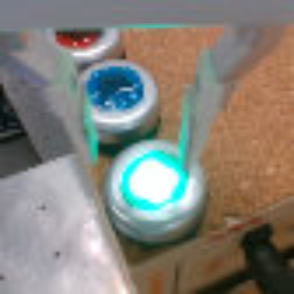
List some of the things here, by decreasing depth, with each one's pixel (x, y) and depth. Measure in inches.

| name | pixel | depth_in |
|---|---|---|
| silver metal plate | [50, 236] | 27.7 |
| illuminated silver push button | [148, 194] | 9.0 |

